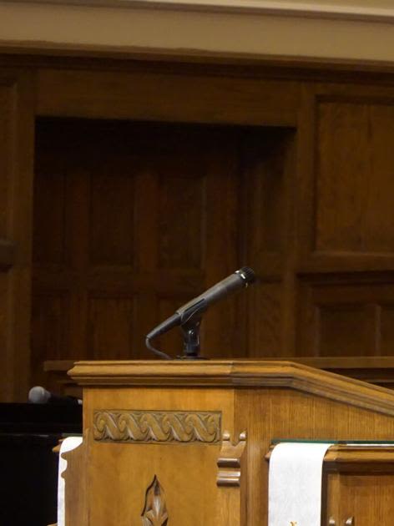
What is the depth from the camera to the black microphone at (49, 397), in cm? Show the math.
Edge pixels: (27, 398), (82, 399)
Actual size across the line of sight ≈ 22.1 cm
Size in pixels = √((82 - 27)² + (399 - 398)²) = 55 px
Focal length ≈ 2870 px
Distance from the camera = focal length × actual size / size in pixels = 2870 × 22.1 / 55 = 1153.2 cm
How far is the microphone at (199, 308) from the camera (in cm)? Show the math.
Edge pixels: (145, 344), (252, 269)
Actual size across the line of sight ≈ 28.8 cm
Size in pixels = √((252 - 145)² + (344 - 269)²) = 131 px
Distance from the camera = focal length × actual size / size in pixels = 2870 × 28.8 / 131 = 631.0 cm
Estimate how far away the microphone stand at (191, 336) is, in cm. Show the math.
Edge pixels: (193, 314), (190, 359)
Actual size across the line of sight ≈ 9.7 cm
Size in pixels = √((193 - 190)² + (359 - 314)²) = 45 px
Distance from the camera = focal length × actual size / size in pixels = 2870 × 9.7 / 45 = 618.6 cm
